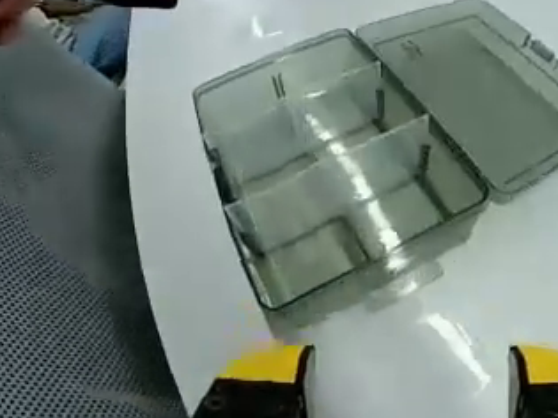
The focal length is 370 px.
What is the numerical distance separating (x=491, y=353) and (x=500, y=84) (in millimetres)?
170

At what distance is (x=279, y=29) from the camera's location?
1.114 feet

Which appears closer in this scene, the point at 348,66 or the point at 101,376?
the point at 101,376

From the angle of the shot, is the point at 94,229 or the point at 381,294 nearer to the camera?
the point at 381,294

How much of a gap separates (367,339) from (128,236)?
0.19 meters

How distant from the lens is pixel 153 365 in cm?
21.8

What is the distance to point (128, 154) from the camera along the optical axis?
303 millimetres

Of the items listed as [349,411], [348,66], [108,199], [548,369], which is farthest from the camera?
[108,199]

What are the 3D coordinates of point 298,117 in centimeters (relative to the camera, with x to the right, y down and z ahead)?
(1.1, -5.5, 22.3)

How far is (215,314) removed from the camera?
21.1 cm

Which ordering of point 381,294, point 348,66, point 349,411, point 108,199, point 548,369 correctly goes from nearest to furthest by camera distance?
point 548,369
point 349,411
point 381,294
point 348,66
point 108,199

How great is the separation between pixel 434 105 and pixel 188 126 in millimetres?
193

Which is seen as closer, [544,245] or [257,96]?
[544,245]

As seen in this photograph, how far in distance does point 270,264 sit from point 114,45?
105.5 cm

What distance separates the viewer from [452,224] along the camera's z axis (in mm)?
154

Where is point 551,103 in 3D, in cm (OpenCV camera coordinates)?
(16.9, -6.7, 18.4)

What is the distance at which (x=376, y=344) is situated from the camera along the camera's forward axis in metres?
0.18

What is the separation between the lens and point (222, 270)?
0.22 metres

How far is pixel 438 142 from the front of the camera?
182 mm

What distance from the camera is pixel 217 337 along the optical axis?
0.669ft

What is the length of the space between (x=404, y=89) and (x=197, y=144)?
161mm

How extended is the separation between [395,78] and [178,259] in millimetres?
176

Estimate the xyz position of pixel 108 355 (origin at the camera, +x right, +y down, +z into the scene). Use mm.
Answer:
(-110, 87, 201)
